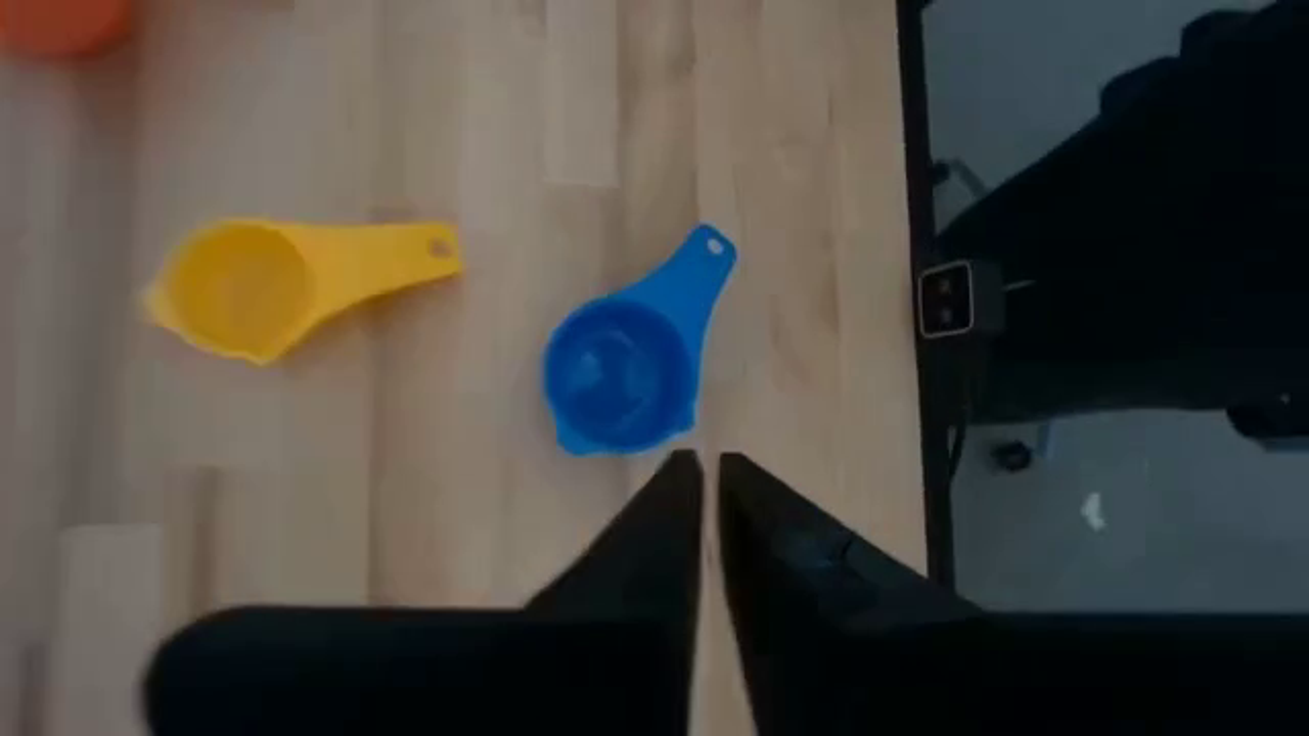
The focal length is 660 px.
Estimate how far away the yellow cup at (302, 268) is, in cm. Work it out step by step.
Physical size ≈ 5.6 cm
Edges: (302, 223), (302, 340)
Apparent size = 340 - 223 = 117 px
Distance = focal length · physical size / apparent size = 660 · 5.6 / 117 = 31.6 cm
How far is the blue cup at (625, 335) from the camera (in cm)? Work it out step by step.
Physical size ≈ 7.3 cm
Edges: (564, 320), (701, 354)
Apparent size = √((701 - 564)² + (354 - 320)²) = 141 px
Distance = focal length · physical size / apparent size = 660 · 7.3 / 141 = 34.2 cm
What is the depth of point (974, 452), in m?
0.438
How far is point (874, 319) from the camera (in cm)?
43.0
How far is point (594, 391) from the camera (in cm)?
37.1
